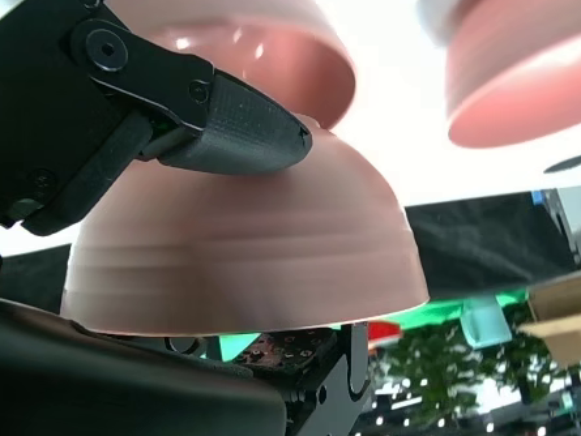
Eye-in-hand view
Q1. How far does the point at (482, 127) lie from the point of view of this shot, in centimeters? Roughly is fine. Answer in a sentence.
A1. The range from the camera to the point at (482, 127) is 31 centimeters.

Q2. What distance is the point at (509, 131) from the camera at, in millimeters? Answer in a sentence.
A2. In camera coordinates, the point at (509, 131) has a depth of 316 millimeters.

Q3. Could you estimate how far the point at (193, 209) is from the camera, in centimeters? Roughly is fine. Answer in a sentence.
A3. Looking through the camera, the point at (193, 209) is about 12 centimeters away.

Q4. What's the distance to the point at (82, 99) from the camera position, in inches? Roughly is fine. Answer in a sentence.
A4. The point at (82, 99) lies at roughly 3 inches from the camera.

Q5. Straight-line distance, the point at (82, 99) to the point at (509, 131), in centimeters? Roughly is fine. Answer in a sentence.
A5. The segment joining the point at (82, 99) and the point at (509, 131) has a length of 29 centimeters.

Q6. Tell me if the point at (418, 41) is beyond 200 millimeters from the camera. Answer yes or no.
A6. yes

